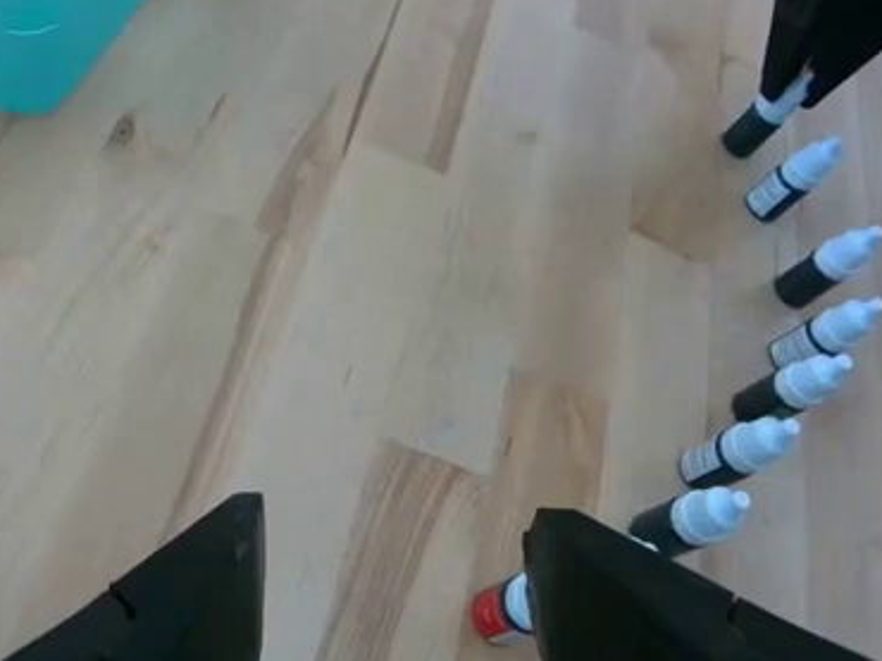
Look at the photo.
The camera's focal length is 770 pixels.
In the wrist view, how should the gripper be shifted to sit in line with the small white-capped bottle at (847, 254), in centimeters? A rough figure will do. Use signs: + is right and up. +21, +0
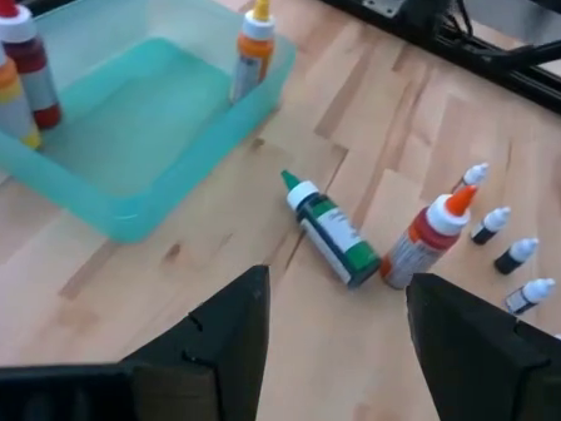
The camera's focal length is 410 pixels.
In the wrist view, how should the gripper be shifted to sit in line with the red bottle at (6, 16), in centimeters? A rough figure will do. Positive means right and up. -22, +9
